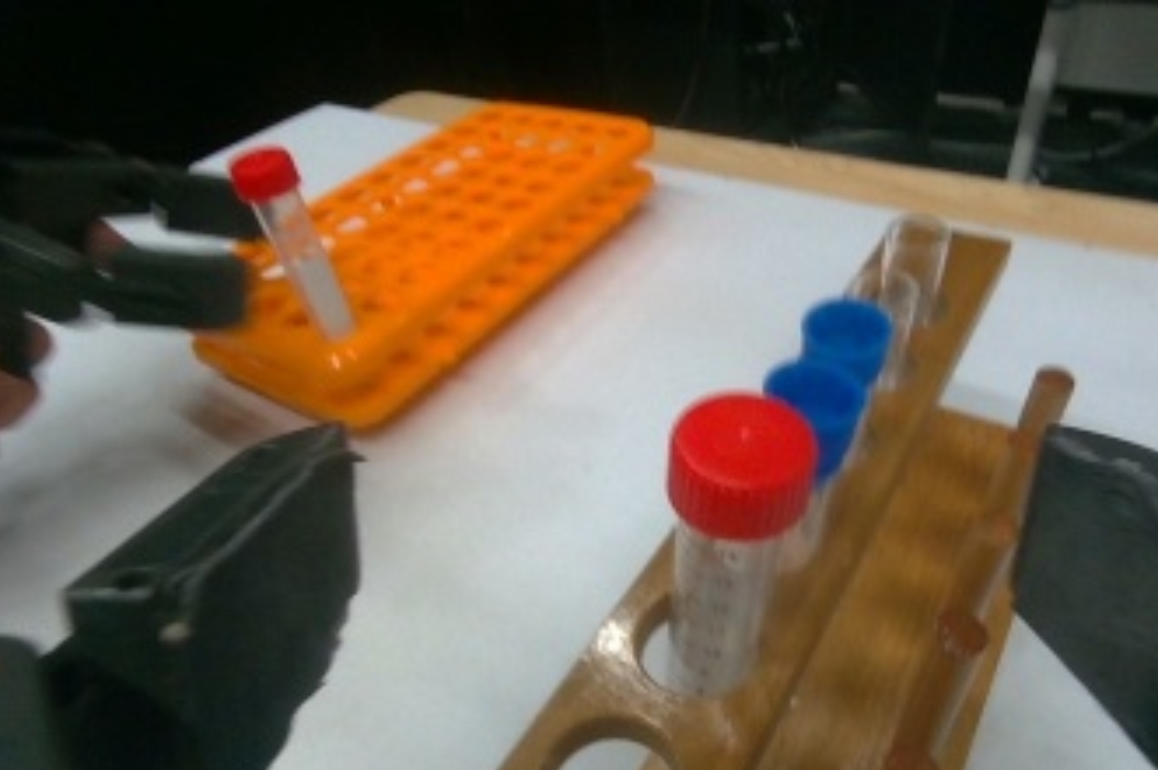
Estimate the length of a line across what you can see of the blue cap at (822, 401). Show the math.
Physical size ~ 1.6 cm
Opposite edges: (799, 361), (848, 446)
Apparent size = sqrt((848 - 799)**2 + (446 - 361)**2) = 98 px
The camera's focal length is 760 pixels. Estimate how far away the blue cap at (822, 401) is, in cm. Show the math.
Distance = focal length * physical size / apparent size = 760 * 1.6 / 98 = 12.4 cm
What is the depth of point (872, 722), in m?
0.19
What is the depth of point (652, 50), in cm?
156.5
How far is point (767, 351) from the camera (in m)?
0.34
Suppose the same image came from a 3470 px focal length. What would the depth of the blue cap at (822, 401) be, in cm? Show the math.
Distance = focal length * physical size / apparent size = 3470 * 1.6 / 98 = 56.7 cm
